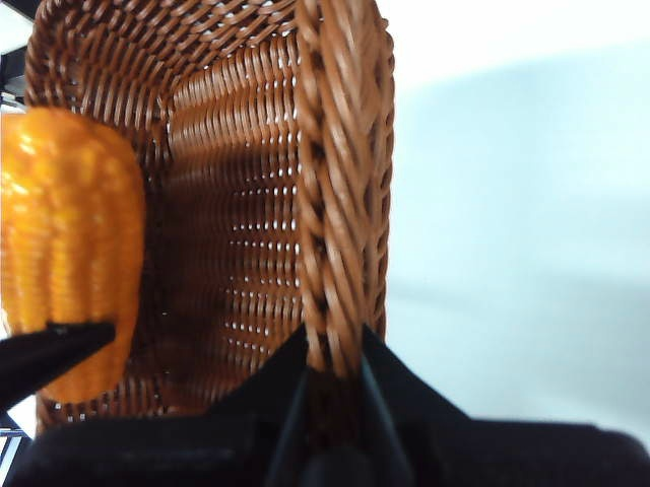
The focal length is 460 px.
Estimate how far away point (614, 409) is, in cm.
24.3
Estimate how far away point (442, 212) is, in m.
0.340
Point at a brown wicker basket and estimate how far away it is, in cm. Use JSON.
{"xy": [251, 106], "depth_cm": 20.9}
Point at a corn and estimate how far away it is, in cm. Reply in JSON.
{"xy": [73, 195], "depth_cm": 16.8}
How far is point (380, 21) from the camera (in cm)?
11.7
